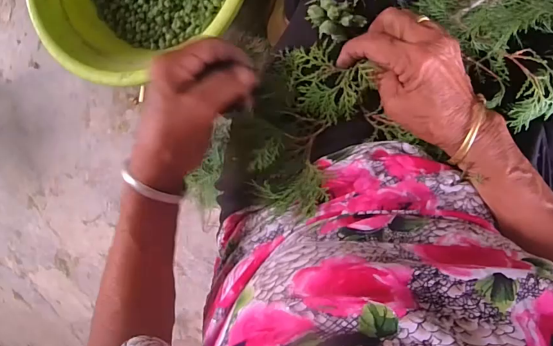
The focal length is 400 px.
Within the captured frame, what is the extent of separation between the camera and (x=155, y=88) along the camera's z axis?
0.281m

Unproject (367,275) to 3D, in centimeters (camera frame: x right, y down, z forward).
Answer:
(4.8, 5.8, 20.8)

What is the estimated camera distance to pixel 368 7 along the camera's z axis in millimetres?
307

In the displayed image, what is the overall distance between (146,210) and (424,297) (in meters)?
0.206

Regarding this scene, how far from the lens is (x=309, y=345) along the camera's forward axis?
184 millimetres

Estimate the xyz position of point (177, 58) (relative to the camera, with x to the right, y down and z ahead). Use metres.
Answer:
(-0.077, -0.085, 0.287)

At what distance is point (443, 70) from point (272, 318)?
0.672ft

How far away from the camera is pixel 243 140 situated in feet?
1.042

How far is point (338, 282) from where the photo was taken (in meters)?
0.210

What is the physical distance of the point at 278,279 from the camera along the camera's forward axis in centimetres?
23.3

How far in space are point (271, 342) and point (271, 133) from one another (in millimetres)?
170

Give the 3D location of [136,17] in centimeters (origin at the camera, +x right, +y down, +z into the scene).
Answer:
(-28.8, -29.7, 71.7)

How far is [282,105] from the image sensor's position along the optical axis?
0.336 metres

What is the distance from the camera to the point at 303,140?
13.04 inches

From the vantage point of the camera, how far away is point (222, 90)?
0.293 m

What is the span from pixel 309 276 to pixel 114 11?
718 millimetres
